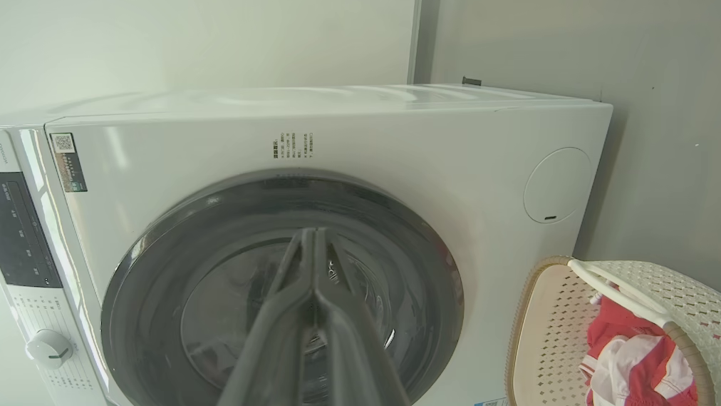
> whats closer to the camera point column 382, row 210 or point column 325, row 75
point column 382, row 210
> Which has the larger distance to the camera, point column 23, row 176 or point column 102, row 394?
point column 102, row 394
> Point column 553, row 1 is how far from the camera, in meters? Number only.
0.630
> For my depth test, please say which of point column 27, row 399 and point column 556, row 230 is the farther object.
point column 27, row 399
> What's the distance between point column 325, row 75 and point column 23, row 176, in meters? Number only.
0.773
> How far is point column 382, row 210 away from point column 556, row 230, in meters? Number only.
0.281
